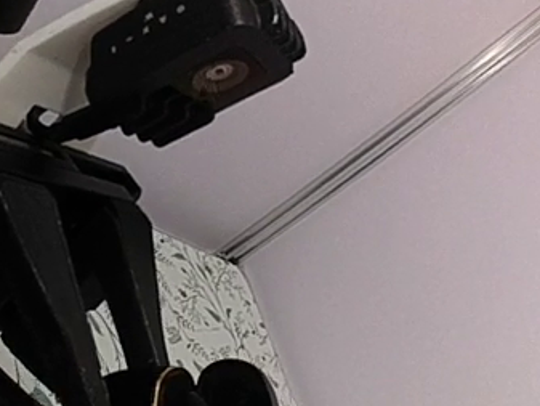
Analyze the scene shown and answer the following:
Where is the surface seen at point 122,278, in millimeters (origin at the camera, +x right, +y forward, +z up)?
(-42, 151, -22)

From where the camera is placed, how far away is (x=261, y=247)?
94.6 centimetres

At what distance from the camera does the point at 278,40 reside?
0.130 m

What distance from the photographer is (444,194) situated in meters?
0.803

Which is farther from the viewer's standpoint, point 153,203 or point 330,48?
point 153,203

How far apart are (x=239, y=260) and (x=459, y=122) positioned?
17.39 inches

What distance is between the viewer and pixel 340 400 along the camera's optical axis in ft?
2.522

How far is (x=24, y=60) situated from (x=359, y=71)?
0.673 metres

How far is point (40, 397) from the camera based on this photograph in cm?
40.5

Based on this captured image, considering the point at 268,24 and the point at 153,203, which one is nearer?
the point at 268,24

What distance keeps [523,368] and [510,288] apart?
111 mm

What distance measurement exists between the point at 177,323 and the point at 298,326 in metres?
0.262

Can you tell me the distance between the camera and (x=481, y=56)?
822mm

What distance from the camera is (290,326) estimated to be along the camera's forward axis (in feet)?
2.822

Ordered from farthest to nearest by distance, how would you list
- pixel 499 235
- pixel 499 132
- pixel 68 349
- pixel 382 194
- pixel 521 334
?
pixel 382 194 > pixel 499 132 > pixel 499 235 > pixel 521 334 > pixel 68 349

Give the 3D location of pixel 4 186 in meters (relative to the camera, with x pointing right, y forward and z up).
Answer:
(-0.062, 0.117, 0.004)

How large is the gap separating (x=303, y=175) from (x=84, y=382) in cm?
78.5

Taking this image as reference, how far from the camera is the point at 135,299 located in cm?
14.8

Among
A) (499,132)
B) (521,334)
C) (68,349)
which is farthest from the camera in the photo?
(499,132)

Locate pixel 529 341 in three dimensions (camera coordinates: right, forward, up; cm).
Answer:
(34.9, 66.0, -17.9)

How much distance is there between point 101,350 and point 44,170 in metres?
0.415

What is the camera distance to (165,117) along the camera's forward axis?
0.475 feet

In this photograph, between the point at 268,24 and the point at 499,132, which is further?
the point at 499,132
